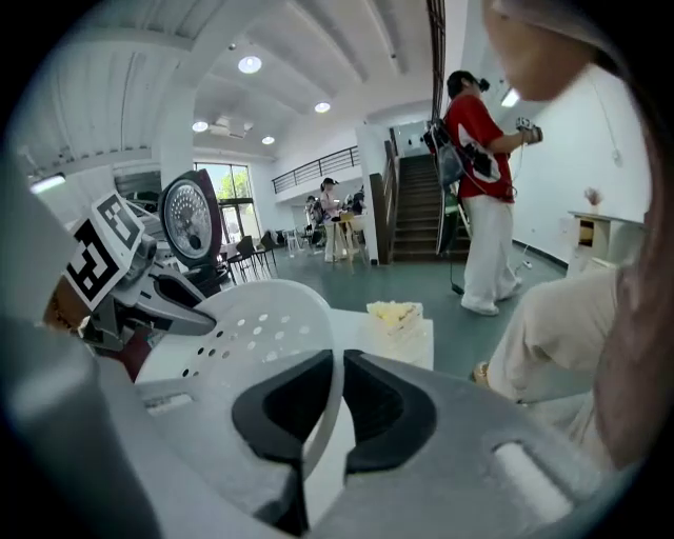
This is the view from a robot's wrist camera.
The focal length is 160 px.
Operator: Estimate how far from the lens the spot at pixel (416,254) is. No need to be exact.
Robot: 215 cm
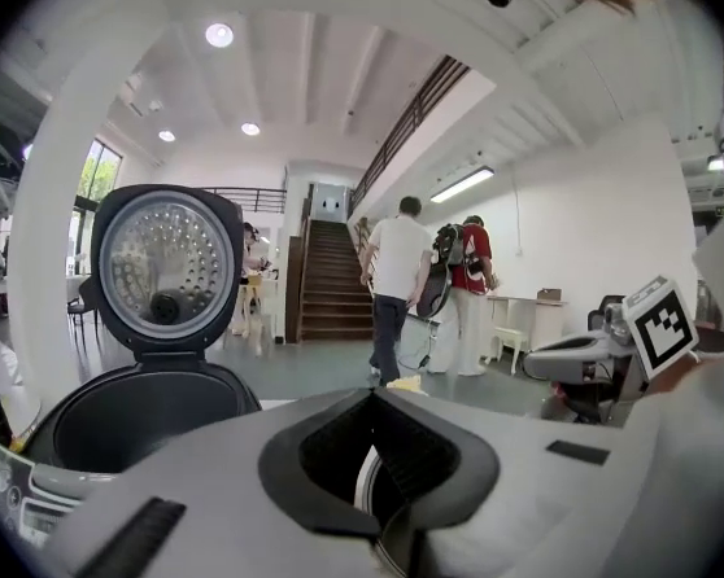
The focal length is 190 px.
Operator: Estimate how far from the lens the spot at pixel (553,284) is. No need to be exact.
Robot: 158 cm
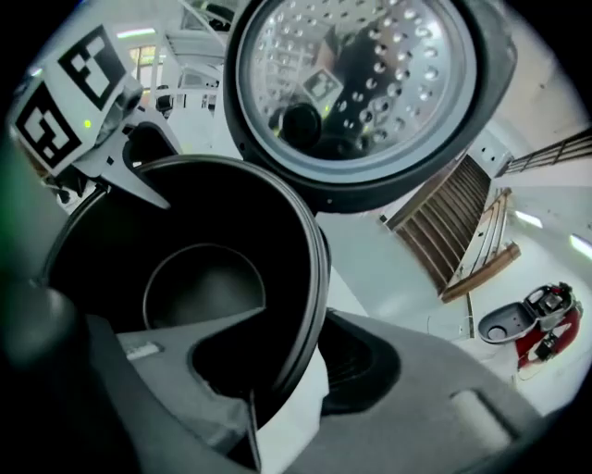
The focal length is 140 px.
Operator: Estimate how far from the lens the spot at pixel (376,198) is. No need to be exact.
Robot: 11 cm
